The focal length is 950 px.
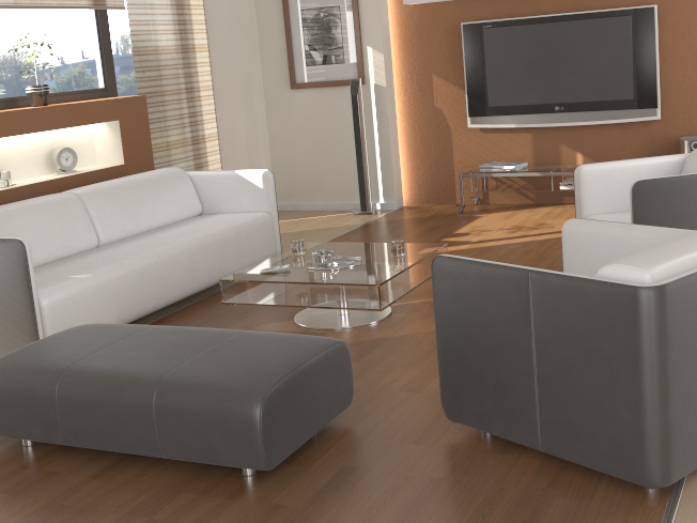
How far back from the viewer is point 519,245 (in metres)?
6.42

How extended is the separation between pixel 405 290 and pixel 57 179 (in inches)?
108

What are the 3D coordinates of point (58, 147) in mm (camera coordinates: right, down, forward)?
(-2000, -791, 6584)

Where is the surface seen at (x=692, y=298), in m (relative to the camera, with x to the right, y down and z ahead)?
(1.01, 0.11, 2.75)

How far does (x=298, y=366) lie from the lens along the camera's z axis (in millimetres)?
3306

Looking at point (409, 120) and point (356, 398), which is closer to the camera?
point (356, 398)

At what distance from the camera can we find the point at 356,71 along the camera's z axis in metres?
8.15

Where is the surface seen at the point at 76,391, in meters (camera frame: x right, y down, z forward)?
(-0.96, 0.46, 3.42)

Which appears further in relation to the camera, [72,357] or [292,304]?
[292,304]

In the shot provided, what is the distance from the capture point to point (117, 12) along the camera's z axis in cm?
721

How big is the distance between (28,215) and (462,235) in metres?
3.06

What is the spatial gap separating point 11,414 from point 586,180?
321 centimetres

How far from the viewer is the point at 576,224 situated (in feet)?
12.1

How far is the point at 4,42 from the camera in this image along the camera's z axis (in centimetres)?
626

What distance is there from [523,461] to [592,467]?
282mm

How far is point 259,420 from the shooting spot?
122 inches

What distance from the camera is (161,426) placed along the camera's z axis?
3263mm

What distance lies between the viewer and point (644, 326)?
2681 mm

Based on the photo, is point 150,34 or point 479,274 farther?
point 150,34

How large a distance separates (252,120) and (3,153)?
2744 mm

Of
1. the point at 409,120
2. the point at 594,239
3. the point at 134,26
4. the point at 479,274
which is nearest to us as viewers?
the point at 479,274

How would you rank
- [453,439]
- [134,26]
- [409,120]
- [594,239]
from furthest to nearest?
[409,120], [134,26], [594,239], [453,439]

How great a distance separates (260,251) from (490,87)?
9.05 ft
